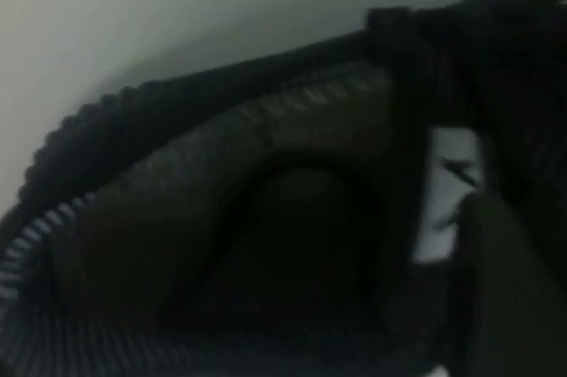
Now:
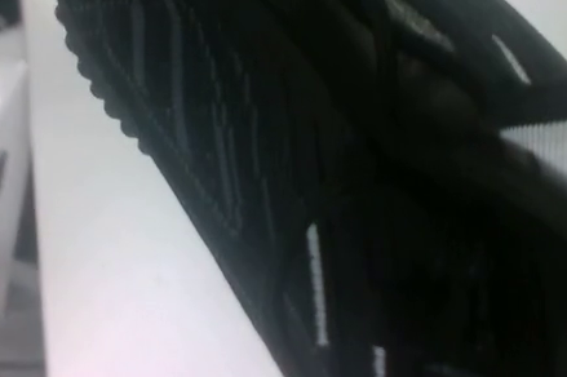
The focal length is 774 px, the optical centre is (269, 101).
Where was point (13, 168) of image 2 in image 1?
out of view
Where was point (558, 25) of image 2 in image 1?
out of view
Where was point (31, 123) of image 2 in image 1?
out of view
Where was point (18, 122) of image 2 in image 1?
out of view
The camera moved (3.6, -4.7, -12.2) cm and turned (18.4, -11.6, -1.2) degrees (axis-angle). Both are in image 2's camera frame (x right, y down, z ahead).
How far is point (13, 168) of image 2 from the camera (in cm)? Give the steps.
In image 1: out of view, so can't triangulate
Estimated depth ≈ 45.4 cm
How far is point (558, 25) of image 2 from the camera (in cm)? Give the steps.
In image 1: out of view, so can't triangulate
Estimated depth ≈ 40.4 cm
